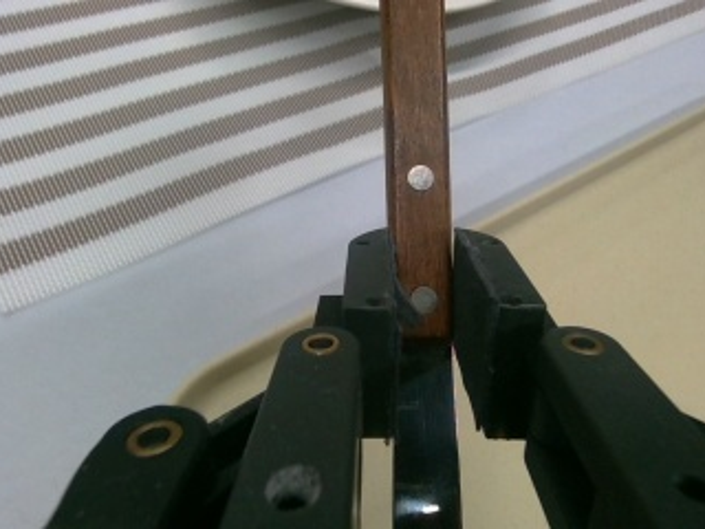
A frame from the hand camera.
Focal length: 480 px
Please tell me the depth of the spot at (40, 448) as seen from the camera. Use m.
0.149 m
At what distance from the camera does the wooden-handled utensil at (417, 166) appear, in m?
0.103 m
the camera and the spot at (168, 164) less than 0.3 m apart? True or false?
true
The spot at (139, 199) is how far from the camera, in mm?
191 mm
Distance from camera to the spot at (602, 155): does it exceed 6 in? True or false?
true
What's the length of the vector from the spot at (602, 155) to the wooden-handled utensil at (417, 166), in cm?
18.6 cm
